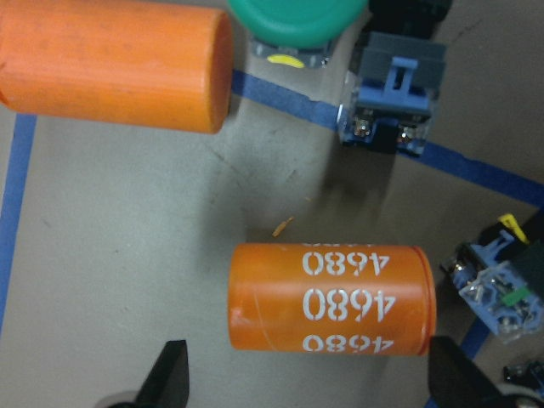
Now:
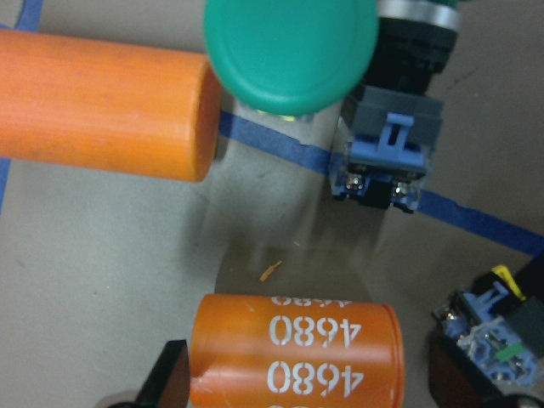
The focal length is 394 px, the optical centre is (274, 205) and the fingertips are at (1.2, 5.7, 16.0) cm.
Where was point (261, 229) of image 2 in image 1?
[273, 186]
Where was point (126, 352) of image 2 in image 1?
[146, 309]
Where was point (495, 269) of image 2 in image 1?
[501, 217]
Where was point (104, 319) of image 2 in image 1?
[125, 276]
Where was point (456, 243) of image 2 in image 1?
[463, 195]
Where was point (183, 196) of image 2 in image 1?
[198, 155]
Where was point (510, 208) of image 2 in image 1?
[515, 160]
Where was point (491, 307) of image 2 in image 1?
[498, 253]
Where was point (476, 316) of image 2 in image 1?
[483, 263]
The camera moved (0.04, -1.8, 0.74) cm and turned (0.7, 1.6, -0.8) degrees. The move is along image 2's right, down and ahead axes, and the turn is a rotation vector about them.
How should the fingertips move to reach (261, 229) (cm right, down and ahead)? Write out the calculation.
Same point in image 1: (273, 186)
Lens distortion: small
Corrected for the turn = (273, 186) rotated by (-0.7, -1.6, 0.8) degrees = (262, 191)
Disparity in y = 191 - 229 = -38 px
Pixels from centre = 191 - 205 = -14 px
Depth = (focal length * move down - pixels from centre * move ahead) / disparity = (394 * (-1.8) - (-14) * 0.74) / (-38) = (-709.2 - (-10.36)) / (-38) = -698.84 / (-38) = 18.4 cm
Right of the camera = (x - centre x) * depth / focal length = (261 - 274) * 18.4 / 394 = -0.6 cm
Down from the camera = (y - centre y) * depth / focal length = (229 - 205) * 18.4 / 394 = 1.1 cm
Offset = (right, down, depth) - fingertips = (-0.6, 1.1, 18.4) - (1.2, 5.7, 16.0) = (-1.8, -4.6, 2.4) cm
Would the fingertips close on that exact spot? no
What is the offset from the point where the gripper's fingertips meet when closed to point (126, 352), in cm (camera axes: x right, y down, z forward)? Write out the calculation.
Same point in image 1: (146, 309)
Lens distortion: small
Corrected for the turn = (146, 309) rotated by (-0.7, -1.6, 0.8) degrees = (132, 313)
Disparity in y = 313 - 352 = -39 px
Pixels from centre = 313 - 205 = 108 px
Depth = (focal length * move down - pixels from centre * move ahead) / disparity = (394 * (-1.8) - 108 * 0.74) / (-39) = (-709.2 - 79.92) / (-39) = -789.12 / (-39) = 20.2 cm
Right of the camera = (x - centre x) * depth / focal length = (126 - 274) * 20.2 / 394 = -7.6 cm
Down from the camera = (y - centre y) * depth / focal length = (352 - 205) * 20.2 / 394 = 7.5 cm
Offset = (right, down, depth) - fingertips = (-7.6, 7.5, 20.2) - (1.2, 5.7, 16.0) = (-8.8, 1.8, 4.2) cm
Would the fingertips close on that exact spot? no
